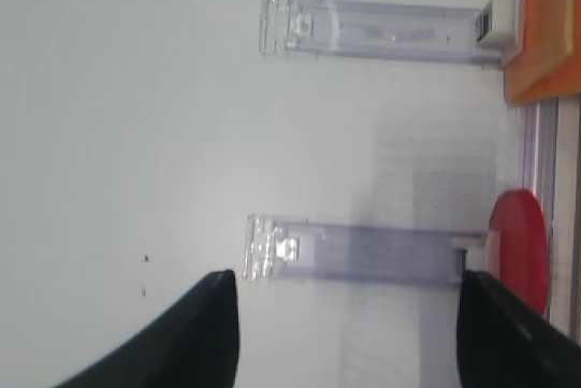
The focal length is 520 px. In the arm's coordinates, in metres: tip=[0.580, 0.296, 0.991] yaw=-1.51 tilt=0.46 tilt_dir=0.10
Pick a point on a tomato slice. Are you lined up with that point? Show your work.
Tomato slice: pixel (521, 247)
Going straight down, the gripper lands at: (350, 241)
Error right in the image ~ 0.084 m
Error up in the image ~ 0.001 m
Image right, in the arm's axes = (cos(yaw), sin(yaw)) = (cos(-1.51), sin(-1.51)) = (0.061, -0.998)
Image up, in the arm's axes = (-sin(yaw), cos(yaw)) = (0.998, 0.061)
Move = error right * image right + error up * image up = 0.084 * (0.061, -0.998) + 0.001 * (0.998, 0.061) = (0.006, -0.084) m
Target = tip + move = (0.580, 0.296) + (0.006, -0.084) = (0.586, 0.212) m
Distance to move = sqrt(0.006**2 + (-0.084)**2) = 0.084 m
Lined up (within 0.02 m)? 0.084 >= 0.02, so no
